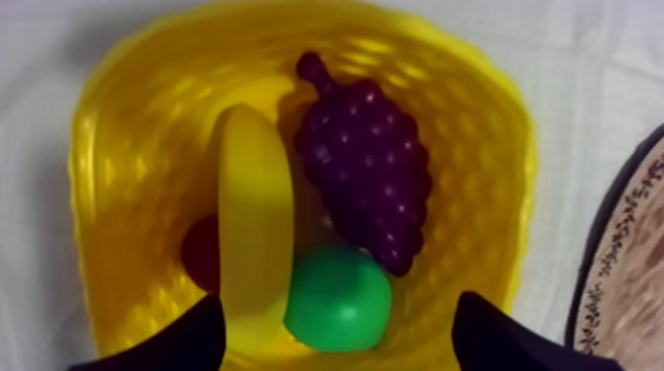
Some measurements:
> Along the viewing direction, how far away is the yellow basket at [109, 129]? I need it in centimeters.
14.9 centimeters.
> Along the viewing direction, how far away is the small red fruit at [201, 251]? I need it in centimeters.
21.4 centimeters.
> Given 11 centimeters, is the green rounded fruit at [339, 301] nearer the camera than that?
No.
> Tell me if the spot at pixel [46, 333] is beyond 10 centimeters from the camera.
Yes.
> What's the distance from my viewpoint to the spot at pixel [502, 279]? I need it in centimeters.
16.7 centimeters.
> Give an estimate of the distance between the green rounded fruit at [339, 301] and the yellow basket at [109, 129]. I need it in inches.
5.9 inches.
